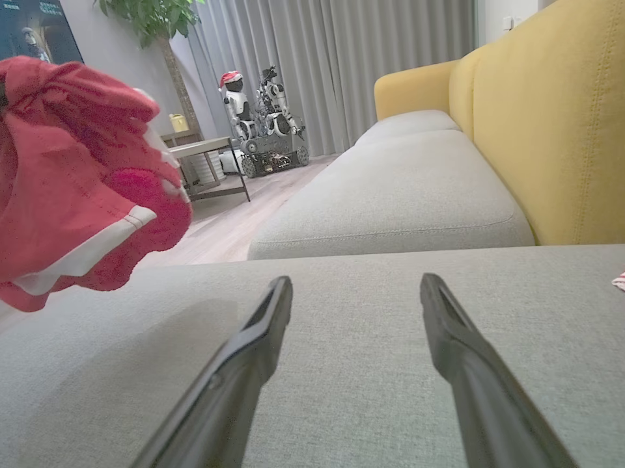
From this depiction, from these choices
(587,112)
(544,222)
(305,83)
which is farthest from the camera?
(305,83)

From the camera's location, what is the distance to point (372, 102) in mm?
3500

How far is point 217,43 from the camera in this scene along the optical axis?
3.726 meters

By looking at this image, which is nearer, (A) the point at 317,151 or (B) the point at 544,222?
(B) the point at 544,222

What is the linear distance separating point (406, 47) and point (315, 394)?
368.8 cm

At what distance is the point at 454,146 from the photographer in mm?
1003

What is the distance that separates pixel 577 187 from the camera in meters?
0.416

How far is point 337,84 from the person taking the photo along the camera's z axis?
3.539m

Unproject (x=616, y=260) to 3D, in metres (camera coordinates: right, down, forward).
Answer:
(0.295, 0.025, 0.272)

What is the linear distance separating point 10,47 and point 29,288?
284.3 cm

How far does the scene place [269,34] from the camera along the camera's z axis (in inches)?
139.69

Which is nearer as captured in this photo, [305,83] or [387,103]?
[387,103]

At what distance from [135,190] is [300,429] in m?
0.222

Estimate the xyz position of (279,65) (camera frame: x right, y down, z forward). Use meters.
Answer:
(-0.338, -1.804, 3.638)

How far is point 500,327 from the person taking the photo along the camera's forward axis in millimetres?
220

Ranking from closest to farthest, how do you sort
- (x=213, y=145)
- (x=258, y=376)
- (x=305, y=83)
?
(x=258, y=376), (x=213, y=145), (x=305, y=83)

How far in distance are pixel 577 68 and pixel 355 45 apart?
3.402m

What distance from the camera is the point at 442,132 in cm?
131.5

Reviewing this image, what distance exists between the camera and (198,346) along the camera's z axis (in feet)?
0.975

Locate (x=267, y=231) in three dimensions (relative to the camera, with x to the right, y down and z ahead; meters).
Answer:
(-0.090, -0.003, 0.684)

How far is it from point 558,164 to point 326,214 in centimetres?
40.5

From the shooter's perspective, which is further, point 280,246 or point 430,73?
point 430,73

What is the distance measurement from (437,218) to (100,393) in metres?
0.507
